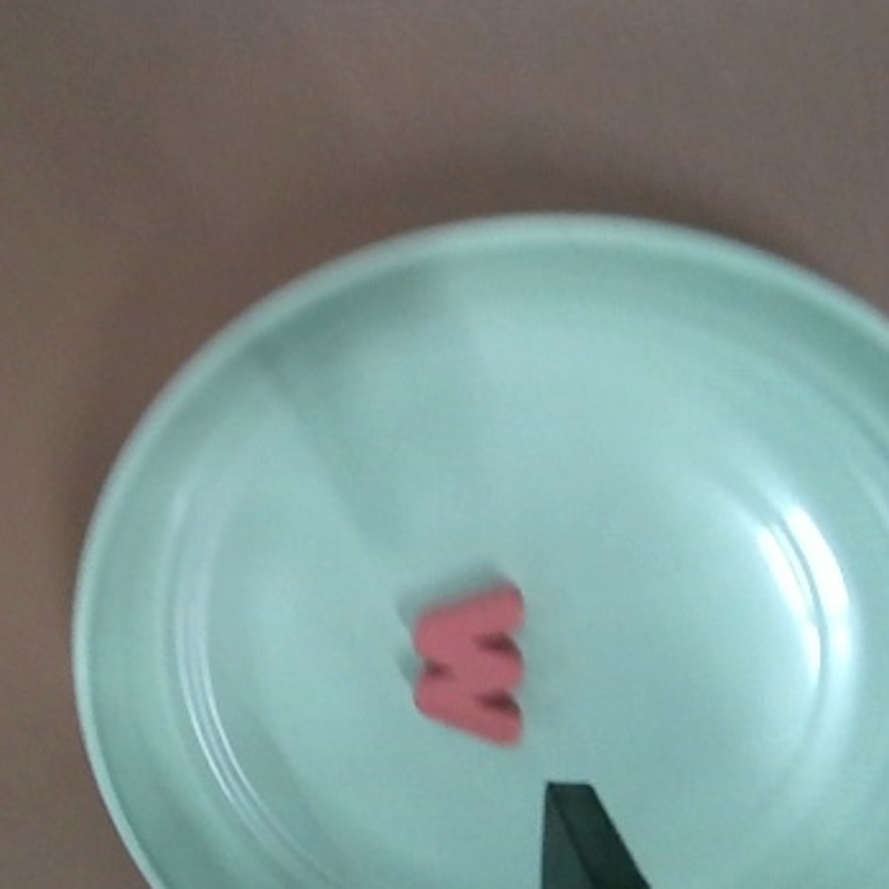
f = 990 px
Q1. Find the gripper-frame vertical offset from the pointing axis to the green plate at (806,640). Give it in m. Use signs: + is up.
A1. +0.015

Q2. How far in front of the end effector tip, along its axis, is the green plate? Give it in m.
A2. 0.041

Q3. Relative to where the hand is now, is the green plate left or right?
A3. right

